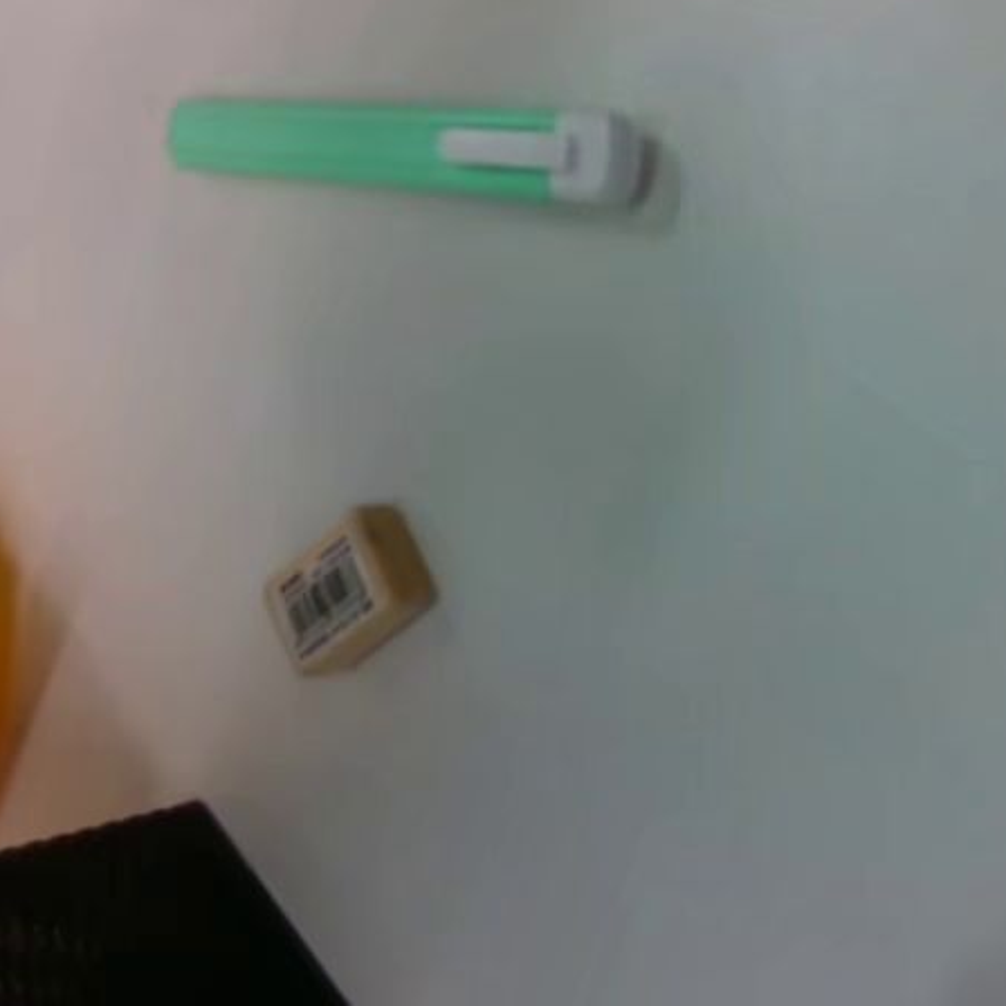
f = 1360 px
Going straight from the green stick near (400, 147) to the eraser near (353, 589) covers 83 mm.
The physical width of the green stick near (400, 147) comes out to 14 mm.
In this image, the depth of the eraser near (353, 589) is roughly 261 mm.
